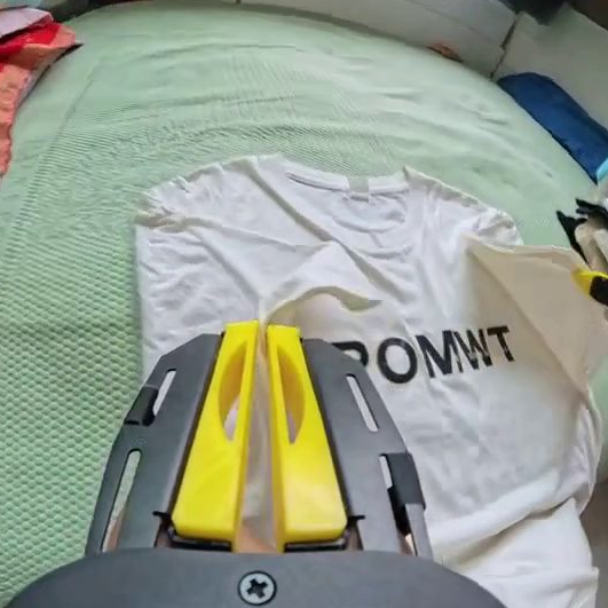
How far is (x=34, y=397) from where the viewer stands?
0.569 ft

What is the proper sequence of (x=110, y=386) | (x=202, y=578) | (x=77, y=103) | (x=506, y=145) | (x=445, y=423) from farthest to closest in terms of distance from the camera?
(x=506, y=145) → (x=77, y=103) → (x=445, y=423) → (x=110, y=386) → (x=202, y=578)

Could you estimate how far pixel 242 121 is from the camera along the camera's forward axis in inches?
14.78

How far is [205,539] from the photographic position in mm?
54

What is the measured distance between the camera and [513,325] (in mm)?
324

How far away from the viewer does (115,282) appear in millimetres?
227

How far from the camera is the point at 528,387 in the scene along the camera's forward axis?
0.958 ft

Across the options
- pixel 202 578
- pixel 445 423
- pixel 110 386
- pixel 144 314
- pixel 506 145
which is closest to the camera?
pixel 202 578

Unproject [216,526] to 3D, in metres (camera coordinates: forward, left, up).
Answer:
(0.055, 0.017, -0.046)

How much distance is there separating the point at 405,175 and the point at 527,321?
9.01 inches

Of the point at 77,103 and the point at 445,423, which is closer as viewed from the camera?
the point at 445,423

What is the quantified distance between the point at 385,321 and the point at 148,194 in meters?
0.251

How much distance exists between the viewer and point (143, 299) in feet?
0.742

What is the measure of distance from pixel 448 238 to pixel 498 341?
127mm

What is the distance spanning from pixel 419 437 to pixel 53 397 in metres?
0.284

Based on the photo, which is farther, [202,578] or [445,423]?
[445,423]

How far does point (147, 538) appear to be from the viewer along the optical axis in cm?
4.9

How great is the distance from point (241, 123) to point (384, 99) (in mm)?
337

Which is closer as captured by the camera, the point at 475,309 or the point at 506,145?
the point at 475,309

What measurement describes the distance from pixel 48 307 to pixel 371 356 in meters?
0.264

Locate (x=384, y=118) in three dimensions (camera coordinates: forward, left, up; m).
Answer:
(0.487, -0.138, 0.308)

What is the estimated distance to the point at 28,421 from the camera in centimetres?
16.4

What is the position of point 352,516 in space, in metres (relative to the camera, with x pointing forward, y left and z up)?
(0.061, -0.012, -0.046)
